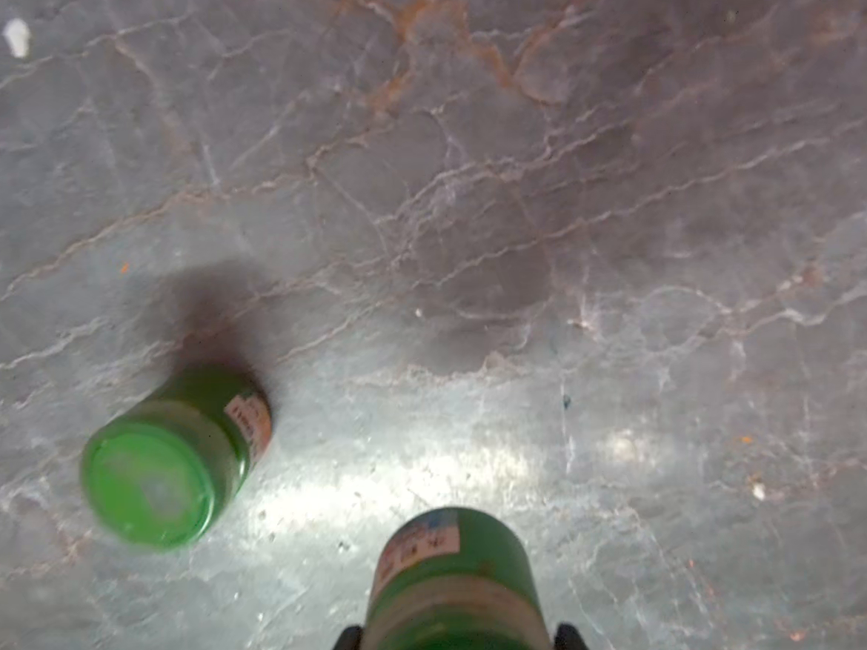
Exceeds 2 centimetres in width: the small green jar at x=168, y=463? Yes.
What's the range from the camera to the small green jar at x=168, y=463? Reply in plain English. The estimated depth of the small green jar at x=168, y=463 from the camera is 11.5 centimetres.
